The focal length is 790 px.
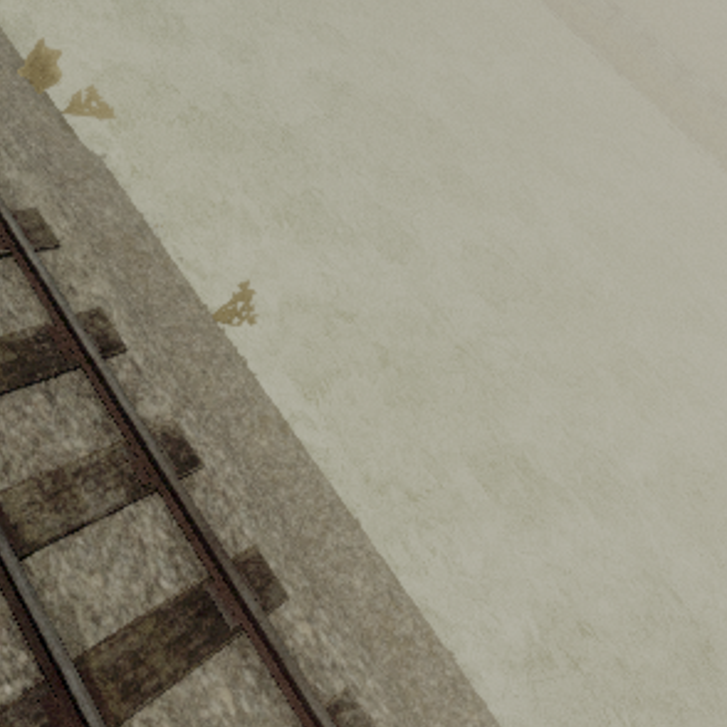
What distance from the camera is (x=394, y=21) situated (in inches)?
848

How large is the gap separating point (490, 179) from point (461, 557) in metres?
10.4

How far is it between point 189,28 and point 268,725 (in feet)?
42.7

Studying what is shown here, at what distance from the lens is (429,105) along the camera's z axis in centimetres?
1924

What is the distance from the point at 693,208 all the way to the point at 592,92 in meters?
5.77

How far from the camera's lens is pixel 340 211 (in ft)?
46.5

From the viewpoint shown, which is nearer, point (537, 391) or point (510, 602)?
point (510, 602)

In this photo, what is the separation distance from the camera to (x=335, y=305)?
1249 cm

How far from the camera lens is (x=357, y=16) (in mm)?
20351

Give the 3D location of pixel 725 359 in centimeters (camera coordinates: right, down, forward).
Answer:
(849, -26, 1916)

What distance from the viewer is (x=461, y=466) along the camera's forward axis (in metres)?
11.9

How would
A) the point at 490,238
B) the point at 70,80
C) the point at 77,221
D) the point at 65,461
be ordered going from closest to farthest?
1. the point at 65,461
2. the point at 77,221
3. the point at 70,80
4. the point at 490,238

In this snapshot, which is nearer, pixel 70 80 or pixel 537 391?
pixel 70 80

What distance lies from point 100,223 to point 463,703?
6293 mm

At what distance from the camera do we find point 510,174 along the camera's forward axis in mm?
19250

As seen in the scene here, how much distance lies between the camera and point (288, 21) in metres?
17.9

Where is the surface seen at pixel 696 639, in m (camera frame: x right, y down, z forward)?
(4.75, 3.79, 12.42)

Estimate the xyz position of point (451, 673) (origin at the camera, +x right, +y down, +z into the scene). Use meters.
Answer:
(0.83, 2.88, 8.33)

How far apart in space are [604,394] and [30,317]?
36.0 ft

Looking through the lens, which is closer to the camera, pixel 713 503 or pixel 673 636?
pixel 673 636

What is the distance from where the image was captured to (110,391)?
742cm

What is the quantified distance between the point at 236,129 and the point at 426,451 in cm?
670

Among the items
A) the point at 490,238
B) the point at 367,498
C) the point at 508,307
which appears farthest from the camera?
the point at 490,238
